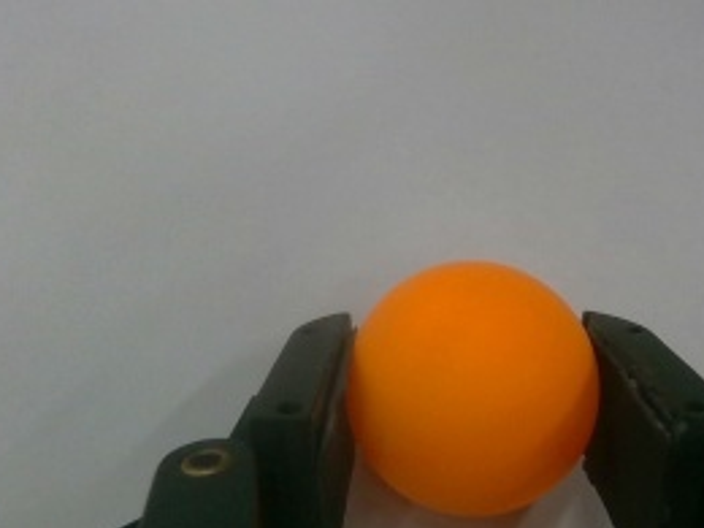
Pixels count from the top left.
width of the orange ball, in metres?
Answer:
0.031
